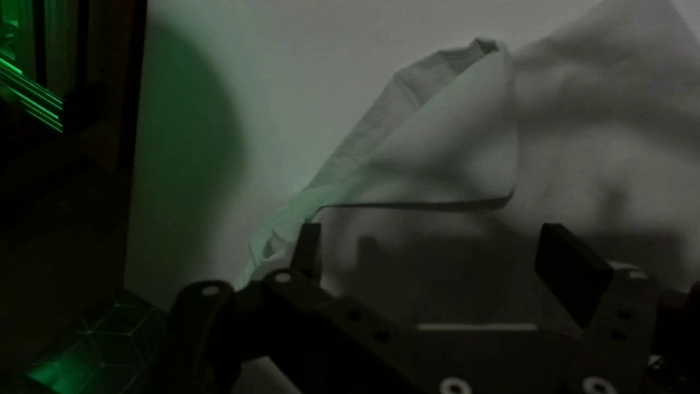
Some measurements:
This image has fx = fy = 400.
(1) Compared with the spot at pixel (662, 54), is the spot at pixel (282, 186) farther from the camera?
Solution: yep
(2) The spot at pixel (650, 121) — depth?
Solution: Close to 0.219 m.
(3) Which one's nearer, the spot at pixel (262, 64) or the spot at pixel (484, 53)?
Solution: Pretty sure it's the spot at pixel (484, 53).
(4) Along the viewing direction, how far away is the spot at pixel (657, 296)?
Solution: I'd estimate 0.108 m.
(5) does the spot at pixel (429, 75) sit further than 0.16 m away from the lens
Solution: yep
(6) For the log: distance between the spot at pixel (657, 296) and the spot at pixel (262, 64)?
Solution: My estimate is 0.263 m.
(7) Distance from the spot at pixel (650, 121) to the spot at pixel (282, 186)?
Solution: Around 0.259 m, point to point.
